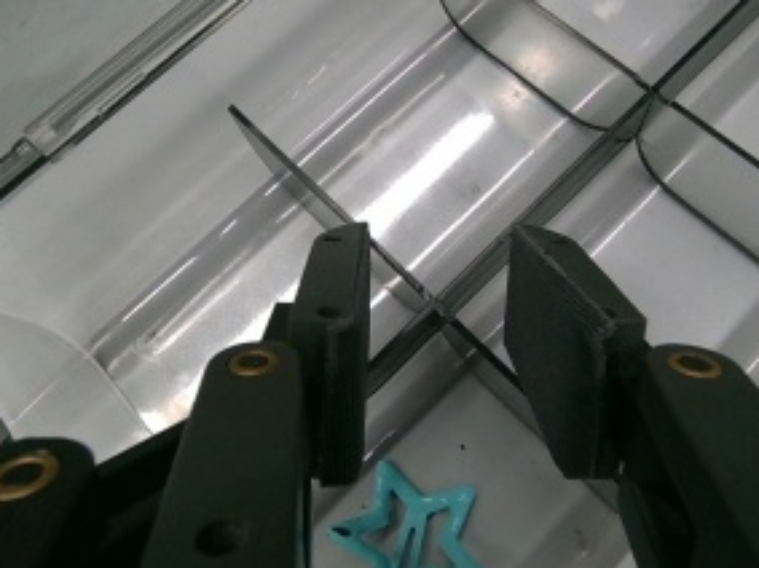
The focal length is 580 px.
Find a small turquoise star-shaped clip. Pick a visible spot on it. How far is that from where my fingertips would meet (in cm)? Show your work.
Where the fingertips would meet: pixel (451, 281), depth ≈ 11.2 cm
Small turquoise star-shaped clip: pixel (392, 566), depth ≈ 11.1 cm
Ahead = object depth - fingertip depth = 11.1 - 11.2 = -0.1 cm
Right of the fingertips ≈ -1.1 cm
Down from the fingertips ≈ 5.5 cm
Straight-line distance = √(ahead² + right² + down²) = √((-0.1)² + (-1.1)² + 5.5²) = 5.6 cm
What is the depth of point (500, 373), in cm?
11.9
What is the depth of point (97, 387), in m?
0.130
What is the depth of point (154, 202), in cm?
14.2
